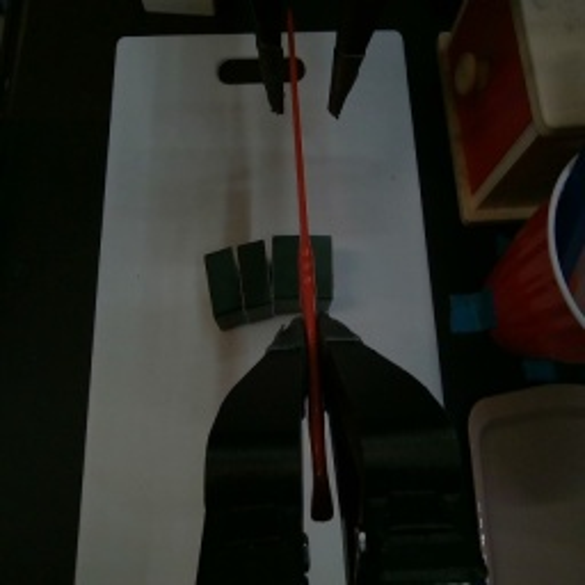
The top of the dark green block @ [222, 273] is 0.036m above the table.
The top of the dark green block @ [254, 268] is 0.037m above the table.
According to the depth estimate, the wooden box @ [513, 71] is 0.235m from the camera.
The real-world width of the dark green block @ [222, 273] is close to 0.021m.
